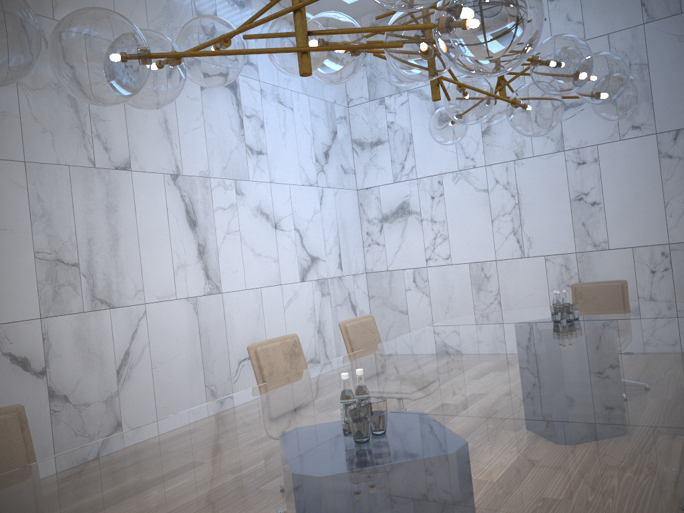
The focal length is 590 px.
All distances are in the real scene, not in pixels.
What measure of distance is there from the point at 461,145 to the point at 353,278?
2.38m

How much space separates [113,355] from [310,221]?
333 centimetres

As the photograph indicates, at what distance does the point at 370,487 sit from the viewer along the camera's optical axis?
1541mm

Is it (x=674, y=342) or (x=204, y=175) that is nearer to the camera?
(x=674, y=342)

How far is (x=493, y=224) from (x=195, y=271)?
3918 millimetres

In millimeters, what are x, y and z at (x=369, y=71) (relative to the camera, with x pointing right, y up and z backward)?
(405, 2708, -8655)

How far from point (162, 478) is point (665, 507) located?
1344 millimetres

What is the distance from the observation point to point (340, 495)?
4.95ft

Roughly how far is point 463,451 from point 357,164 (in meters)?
7.38

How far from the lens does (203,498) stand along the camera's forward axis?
5.21 ft

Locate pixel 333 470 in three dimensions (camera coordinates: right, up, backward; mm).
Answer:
(-24, -613, -1696)

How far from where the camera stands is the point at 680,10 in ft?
21.3

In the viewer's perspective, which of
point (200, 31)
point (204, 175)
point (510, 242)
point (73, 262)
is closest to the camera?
point (200, 31)

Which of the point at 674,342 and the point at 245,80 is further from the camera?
the point at 245,80

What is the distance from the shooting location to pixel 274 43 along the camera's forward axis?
8.54 ft

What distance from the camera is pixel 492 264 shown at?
778cm

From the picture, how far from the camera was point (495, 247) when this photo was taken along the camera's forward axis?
25.4ft

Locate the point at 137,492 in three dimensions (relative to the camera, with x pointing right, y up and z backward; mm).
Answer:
(-584, -673, -1689)

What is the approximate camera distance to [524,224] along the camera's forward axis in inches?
297

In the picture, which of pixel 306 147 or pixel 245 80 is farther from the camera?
pixel 306 147

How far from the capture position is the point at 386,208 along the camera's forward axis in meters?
8.62

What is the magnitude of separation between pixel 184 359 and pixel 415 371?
11.3ft

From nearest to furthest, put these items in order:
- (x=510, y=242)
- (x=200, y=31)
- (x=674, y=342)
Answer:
(x=200, y=31) < (x=674, y=342) < (x=510, y=242)
